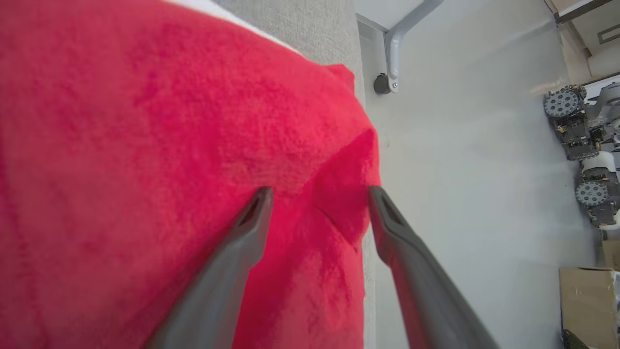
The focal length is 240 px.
### What's the distance from my viewpoint to the spot at [562, 124] in centimetres? Roughly is fine.
184 cm

### What's the distance from my viewpoint to the spot at [556, 135] in centimetres? Roughly is fine.
179 cm

### What's the distance from my viewpoint to the spot at [377, 73] in centimetres? Roughly is fine.
80 cm

### What's the distance from my viewpoint to the spot at [267, 23] in centimetres? Roughly is fine.
17 cm

### What's the distance from my viewpoint to the spot at [408, 134] in centimetres? Roughly is fine.
83 cm

